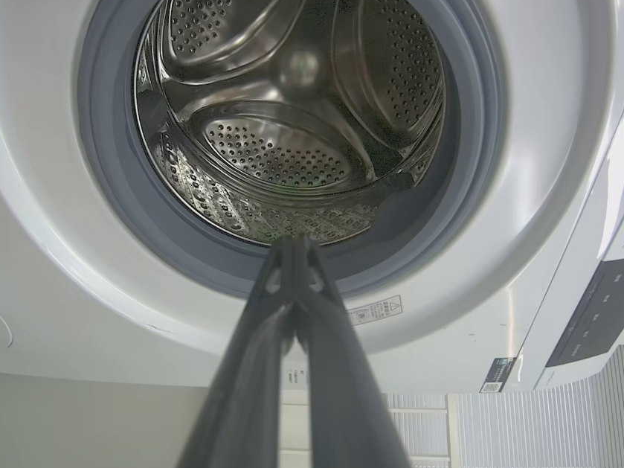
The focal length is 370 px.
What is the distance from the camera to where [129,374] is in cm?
45.8

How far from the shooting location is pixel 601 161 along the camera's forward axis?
0.29 meters

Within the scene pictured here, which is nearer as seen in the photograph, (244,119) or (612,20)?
(612,20)

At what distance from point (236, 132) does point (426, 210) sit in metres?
0.46

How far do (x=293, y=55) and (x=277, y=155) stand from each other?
0.623 feet

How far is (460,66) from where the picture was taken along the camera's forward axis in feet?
0.86

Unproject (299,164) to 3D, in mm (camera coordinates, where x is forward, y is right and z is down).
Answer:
(739, -27, -140)

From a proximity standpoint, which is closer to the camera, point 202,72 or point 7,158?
point 7,158

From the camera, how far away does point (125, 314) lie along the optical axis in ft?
1.29

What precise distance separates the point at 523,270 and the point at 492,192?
0.274ft

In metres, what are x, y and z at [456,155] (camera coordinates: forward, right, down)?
(0.303, 0.118, -0.065)

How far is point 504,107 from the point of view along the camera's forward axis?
281 mm

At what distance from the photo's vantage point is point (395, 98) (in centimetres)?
64.4

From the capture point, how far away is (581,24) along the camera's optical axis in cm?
24.0

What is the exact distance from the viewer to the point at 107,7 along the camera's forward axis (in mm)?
248

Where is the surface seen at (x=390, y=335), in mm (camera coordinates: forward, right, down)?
(413, 87, 113)

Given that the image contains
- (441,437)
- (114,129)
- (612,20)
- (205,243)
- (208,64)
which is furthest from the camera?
(441,437)

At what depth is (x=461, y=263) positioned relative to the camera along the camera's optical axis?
362mm

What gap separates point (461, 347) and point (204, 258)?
29.1cm

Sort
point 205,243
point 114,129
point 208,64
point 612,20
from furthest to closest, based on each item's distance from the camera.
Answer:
point 208,64 → point 205,243 → point 114,129 → point 612,20

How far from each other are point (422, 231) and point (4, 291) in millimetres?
443

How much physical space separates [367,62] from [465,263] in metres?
0.41

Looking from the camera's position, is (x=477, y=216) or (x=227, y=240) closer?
(x=477, y=216)
